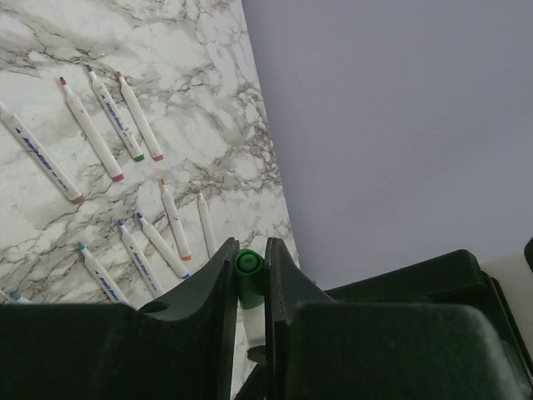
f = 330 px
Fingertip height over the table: 9 inches
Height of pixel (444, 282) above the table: 12 inches
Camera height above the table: 12 inches
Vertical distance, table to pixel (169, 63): 0 inches
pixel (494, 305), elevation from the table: 13 inches
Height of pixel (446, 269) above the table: 12 inches
